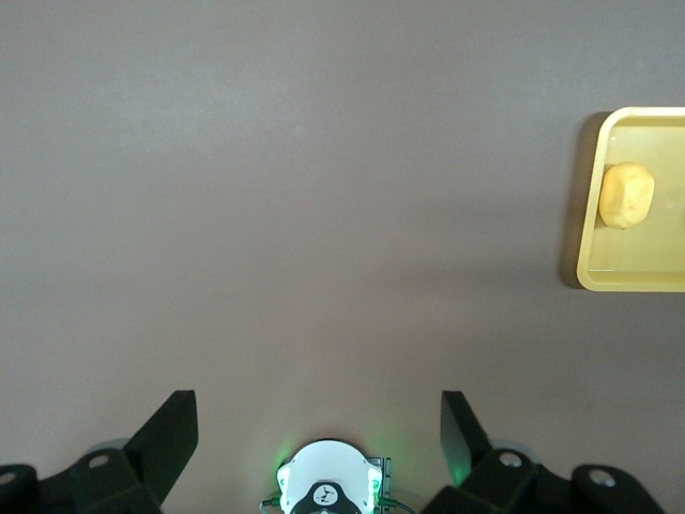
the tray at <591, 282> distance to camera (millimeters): 615
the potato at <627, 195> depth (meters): 0.565
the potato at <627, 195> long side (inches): 3.6
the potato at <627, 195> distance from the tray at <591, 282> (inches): 5.2
